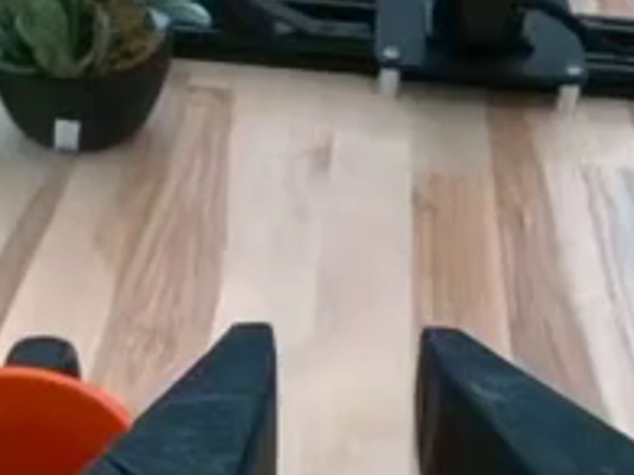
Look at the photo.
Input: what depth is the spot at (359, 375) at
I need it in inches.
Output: About 17.7 inches.
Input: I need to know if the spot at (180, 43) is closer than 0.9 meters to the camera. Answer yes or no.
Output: Yes.
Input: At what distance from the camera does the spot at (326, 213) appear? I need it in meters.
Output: About 0.540 meters.
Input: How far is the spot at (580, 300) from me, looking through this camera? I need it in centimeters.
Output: About 50.1 centimeters.
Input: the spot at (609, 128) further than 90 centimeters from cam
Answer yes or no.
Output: No.
